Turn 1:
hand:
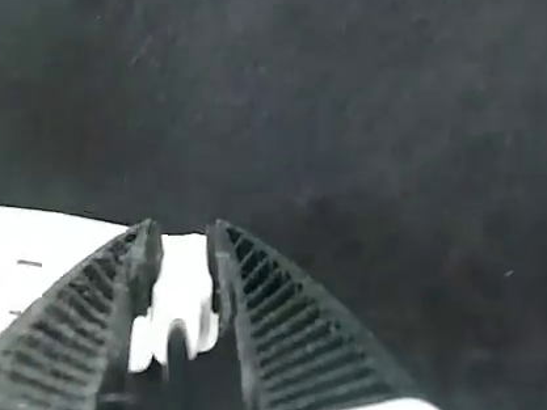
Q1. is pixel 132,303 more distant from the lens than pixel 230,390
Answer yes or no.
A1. no

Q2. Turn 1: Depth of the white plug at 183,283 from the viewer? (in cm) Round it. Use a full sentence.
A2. The white plug at 183,283 has a depth from the camera of 13 centimeters.

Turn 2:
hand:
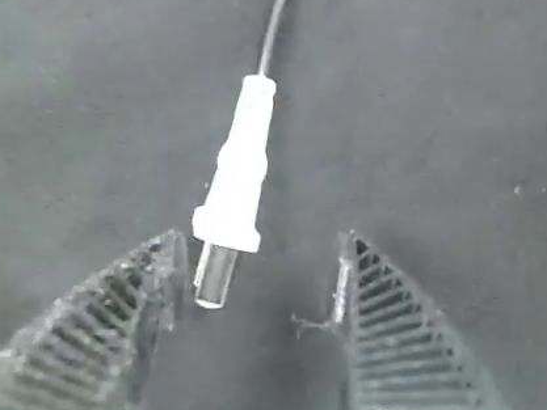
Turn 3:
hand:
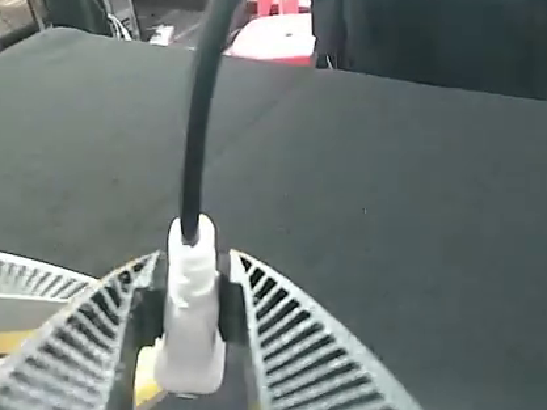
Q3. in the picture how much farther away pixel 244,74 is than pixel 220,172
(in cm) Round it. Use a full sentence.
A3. Pixel 244,74 is more remote from the camera than pixel 220,172 by 9 centimeters.

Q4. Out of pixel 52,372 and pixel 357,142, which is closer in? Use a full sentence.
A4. Of pixel 52,372 and pixel 357,142, nearest the camera position is pixel 52,372.

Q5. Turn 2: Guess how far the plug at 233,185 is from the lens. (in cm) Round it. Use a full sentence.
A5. The distance from the camera to the plug at 233,185 is 13 centimeters.

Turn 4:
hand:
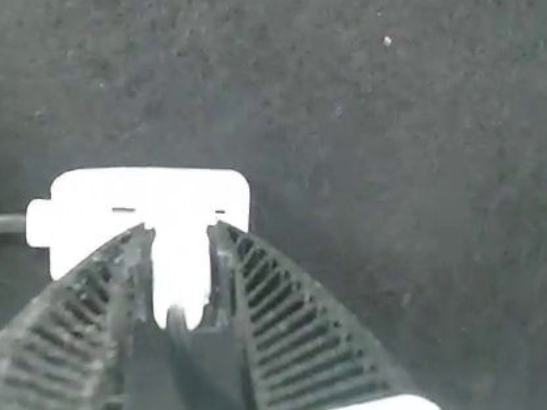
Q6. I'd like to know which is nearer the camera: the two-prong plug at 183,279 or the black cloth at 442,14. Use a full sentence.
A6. Of the black cloth at 442,14 and the two-prong plug at 183,279, the one nearer the lens is the two-prong plug.

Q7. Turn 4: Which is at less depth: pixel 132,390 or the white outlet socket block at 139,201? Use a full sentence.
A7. From the camera's viewpoint, the closer of pixel 132,390 and the white outlet socket block at 139,201 is the white outlet socket block at 139,201.

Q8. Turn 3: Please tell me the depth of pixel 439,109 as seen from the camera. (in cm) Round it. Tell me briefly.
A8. Pixel 439,109 has a depth from the camera of 42 centimeters.

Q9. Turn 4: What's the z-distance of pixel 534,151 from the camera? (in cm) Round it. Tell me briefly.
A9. Pixel 534,151 sits 17 centimeters from the camera.

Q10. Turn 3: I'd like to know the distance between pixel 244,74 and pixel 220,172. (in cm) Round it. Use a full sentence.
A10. The segment joining pixel 244,74 and pixel 220,172 has a length of 13 centimeters.

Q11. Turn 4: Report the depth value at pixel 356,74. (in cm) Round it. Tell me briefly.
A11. Pixel 356,74 lies at roughly 16 centimeters from the camera.

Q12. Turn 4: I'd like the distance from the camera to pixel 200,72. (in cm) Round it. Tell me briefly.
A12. Pixel 200,72 lies at roughly 15 centimeters from the camera.

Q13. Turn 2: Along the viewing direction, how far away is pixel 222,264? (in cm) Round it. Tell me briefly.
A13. Measured from the camera, pixel 222,264 is 13 centimeters away.

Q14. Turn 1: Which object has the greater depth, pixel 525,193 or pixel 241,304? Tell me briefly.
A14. For pixel 525,193 versus pixel 241,304, the deeper object is pixel 525,193.

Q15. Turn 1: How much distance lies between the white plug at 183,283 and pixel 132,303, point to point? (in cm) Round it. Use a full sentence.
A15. From the white plug at 183,283 to pixel 132,303 it is 2 centimeters.

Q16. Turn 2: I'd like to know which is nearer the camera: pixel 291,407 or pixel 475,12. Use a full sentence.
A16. In the comparison between pixel 291,407 and pixel 475,12, the closer to the camera is pixel 475,12.

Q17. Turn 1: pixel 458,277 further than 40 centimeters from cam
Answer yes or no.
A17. no

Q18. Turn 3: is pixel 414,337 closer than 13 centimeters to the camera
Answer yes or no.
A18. no

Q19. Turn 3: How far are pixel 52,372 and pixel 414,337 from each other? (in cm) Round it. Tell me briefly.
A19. The Euclidean distance from pixel 52,372 to pixel 414,337 measures 23 centimeters.

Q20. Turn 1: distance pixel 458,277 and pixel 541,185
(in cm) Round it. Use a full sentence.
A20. Measured point to point, pixel 458,277 and pixel 541,185 are 3 centimeters apart.

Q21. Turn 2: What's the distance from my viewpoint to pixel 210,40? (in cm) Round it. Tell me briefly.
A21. The depth of pixel 210,40 is 13 centimeters.

